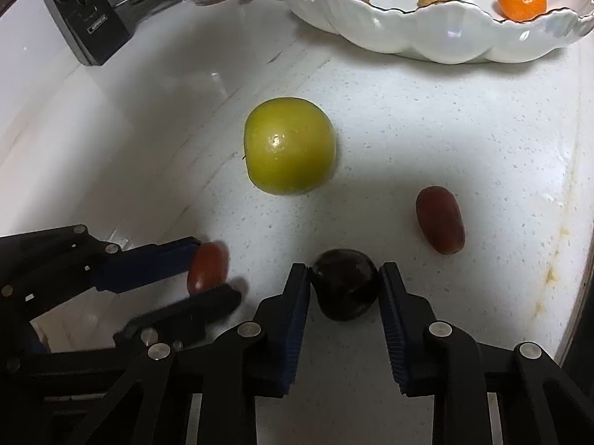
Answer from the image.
Were the bowl at (x=464, y=28) exchanged with an item placed at the very middle of the picture, in which direction, left or right, would the bowl at (x=464, y=28) be carried?
Answer: Left.
Measured horizontally, which side edge of the photo is a shorter distance from the bowl at (x=464, y=28): left or right?
Answer: Right.
